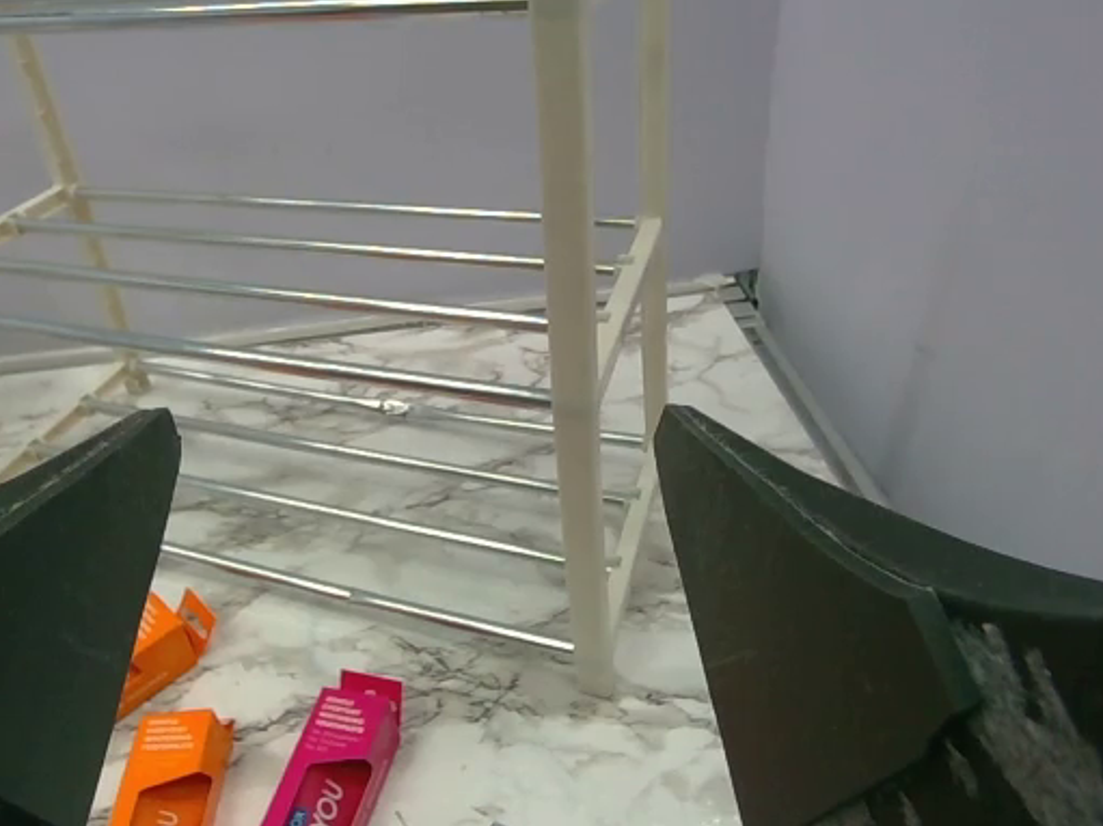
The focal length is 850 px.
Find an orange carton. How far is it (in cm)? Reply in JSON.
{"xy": [173, 775], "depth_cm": 39.7}
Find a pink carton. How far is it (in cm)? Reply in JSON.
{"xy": [346, 747], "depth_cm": 40.0}
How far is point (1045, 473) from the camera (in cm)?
44.0
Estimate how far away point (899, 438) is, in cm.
58.8
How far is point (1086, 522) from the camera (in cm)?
41.4
